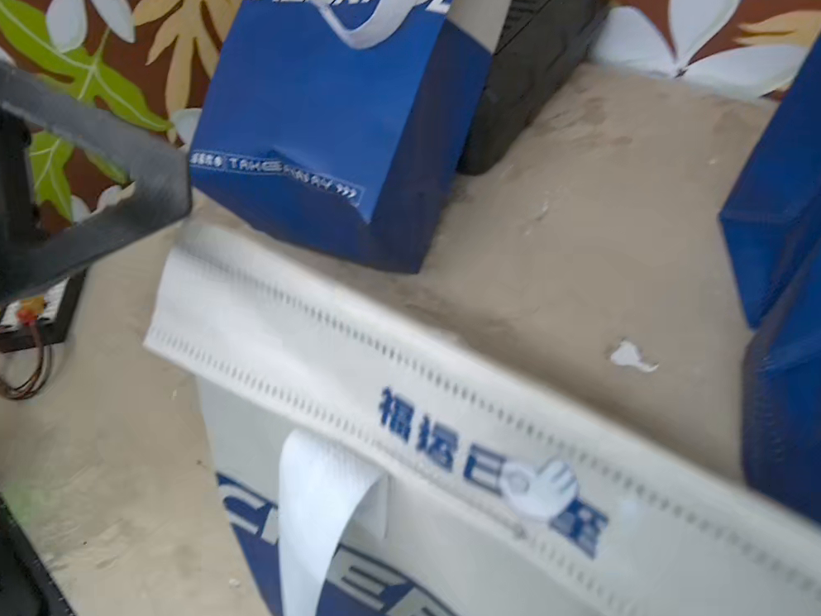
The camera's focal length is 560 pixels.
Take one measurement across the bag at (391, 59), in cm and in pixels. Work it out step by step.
True size ≈ 21.6 cm
Edge pixels: (239, 9), (481, 89)
Size in the image = √((481 - 239)² + (89 - 9)²) = 255 px
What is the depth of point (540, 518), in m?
0.112
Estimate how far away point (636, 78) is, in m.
0.600
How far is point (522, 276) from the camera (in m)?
0.470
